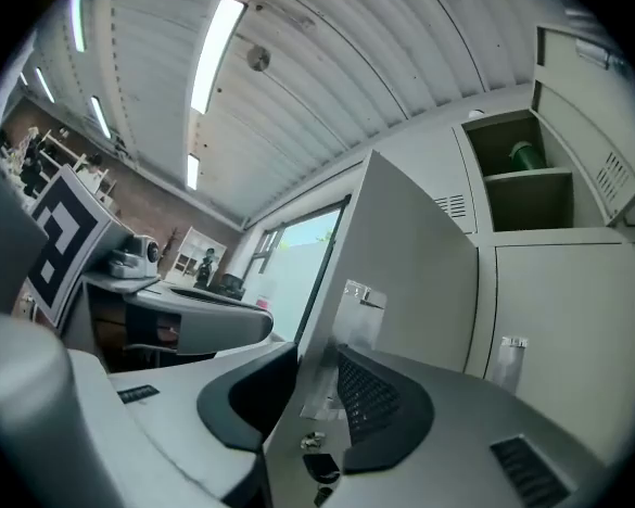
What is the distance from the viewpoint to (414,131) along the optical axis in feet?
3.528

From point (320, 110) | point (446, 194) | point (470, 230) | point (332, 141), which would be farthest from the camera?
point (332, 141)

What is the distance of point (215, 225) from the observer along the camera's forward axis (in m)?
4.017

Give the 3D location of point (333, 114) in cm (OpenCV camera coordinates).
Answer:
(15.6, -137.0, 134.1)

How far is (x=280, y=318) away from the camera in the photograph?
6.276 ft

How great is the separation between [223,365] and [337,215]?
83.75 inches

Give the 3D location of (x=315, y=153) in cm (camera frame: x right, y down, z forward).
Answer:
(-2.8, -124.2, 186.2)

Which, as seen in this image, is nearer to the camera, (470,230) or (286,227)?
(470,230)

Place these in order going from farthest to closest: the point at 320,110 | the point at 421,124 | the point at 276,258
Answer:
the point at 276,258 → the point at 320,110 → the point at 421,124

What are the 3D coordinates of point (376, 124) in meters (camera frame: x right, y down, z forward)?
(0.554, -1.246, 1.299)

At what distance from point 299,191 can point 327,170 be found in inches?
25.99

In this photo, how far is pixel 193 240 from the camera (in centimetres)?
362.0

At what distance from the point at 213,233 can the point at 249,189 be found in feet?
6.079

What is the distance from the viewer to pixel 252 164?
233.9cm

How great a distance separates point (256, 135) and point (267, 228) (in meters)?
2.282

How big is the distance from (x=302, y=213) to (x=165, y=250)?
11.526 feet

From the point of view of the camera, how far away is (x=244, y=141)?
193.5cm

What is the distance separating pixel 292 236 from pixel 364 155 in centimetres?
174.4

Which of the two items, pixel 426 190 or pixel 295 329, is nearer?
pixel 426 190

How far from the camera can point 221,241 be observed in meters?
4.105

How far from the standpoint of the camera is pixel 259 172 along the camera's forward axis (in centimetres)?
246.6

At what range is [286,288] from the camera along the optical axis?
2.135 meters
